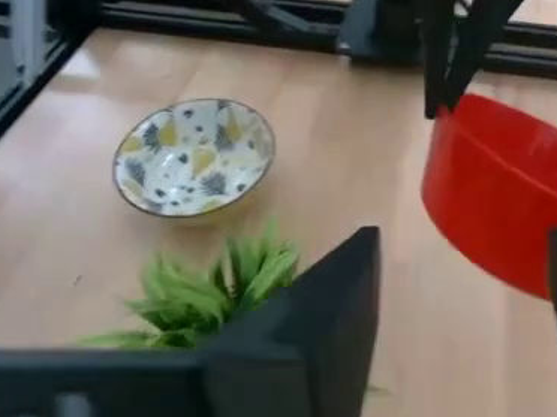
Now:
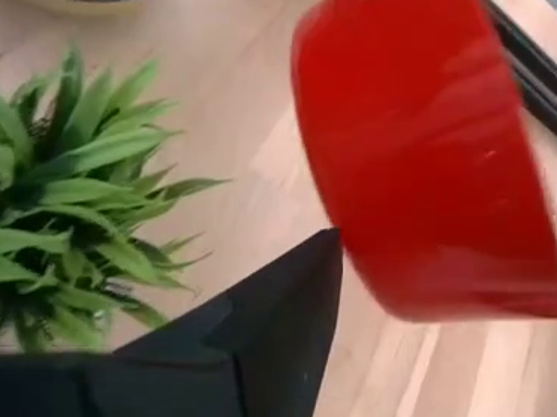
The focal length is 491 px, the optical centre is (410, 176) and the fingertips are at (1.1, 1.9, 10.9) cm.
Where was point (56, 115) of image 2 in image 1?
[234, 275]
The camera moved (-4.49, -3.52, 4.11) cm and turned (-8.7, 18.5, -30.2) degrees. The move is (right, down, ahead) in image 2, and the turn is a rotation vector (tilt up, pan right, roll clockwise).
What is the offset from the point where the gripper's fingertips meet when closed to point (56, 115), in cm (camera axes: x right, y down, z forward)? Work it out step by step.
In image 1: (234, 275)
Lens distortion: small
Without the rotation = (234, 275) rotated by (8.7, -18.5, 30.2) degrees = (19, 46)
Disparity in y = 46 - 115 = -69 px
Pixels from centre = 46 - 176 = -130 px
Depth = (focal length * move down - pixels from centre * move ahead) / disparity = (491 * (-3.52) - (-130) * 4.11) / (-69) = (-1728.32 - (-534.3)) / (-69) = -1194.02 / (-69) = 17.3 cm
Right of the camera: about -12.7 cm
Down from the camera: about -2.2 cm
Offset = (right, down, depth) - fingertips = (-12.7, -2.2, 17.3) - (1.1, 1.9, 10.9) = (-13.8, -4.1, 6.4) cm
Would closing now pinch that exact spot? no
